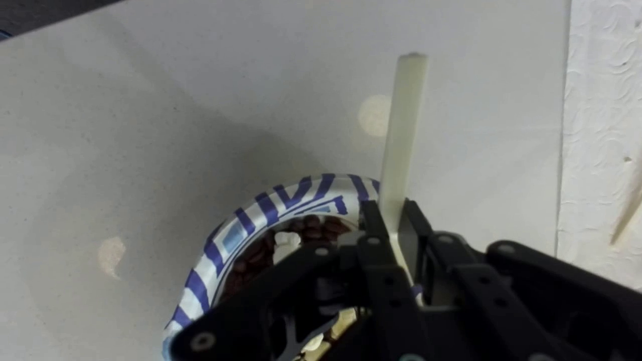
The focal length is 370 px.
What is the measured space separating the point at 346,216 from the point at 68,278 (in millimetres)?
130

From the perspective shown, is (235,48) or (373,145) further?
(373,145)

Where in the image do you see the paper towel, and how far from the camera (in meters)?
(597,126), 0.292 meters

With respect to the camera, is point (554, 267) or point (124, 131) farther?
point (124, 131)

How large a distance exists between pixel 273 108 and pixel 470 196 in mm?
146

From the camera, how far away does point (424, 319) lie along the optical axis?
0.092 m

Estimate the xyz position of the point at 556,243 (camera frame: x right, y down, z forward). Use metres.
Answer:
(0.182, 0.047, 0.287)

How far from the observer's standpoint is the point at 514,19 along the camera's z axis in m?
0.249

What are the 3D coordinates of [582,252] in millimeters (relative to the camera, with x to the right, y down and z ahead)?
(210, 56, 299)

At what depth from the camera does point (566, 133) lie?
0.914 ft

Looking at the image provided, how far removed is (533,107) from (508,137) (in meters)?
0.031

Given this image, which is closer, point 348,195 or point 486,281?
point 486,281

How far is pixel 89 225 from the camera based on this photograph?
16.7 cm

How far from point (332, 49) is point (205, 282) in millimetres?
136

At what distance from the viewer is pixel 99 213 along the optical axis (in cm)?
16.8

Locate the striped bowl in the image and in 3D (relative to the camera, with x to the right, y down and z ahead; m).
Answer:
(200, 286), at (-0.051, 0.043, 0.153)

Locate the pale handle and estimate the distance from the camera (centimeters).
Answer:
(404,126), 14.0 centimeters

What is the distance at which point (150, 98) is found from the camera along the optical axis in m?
0.172

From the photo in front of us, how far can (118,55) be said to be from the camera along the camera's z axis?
0.542 ft

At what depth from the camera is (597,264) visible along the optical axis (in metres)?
0.307
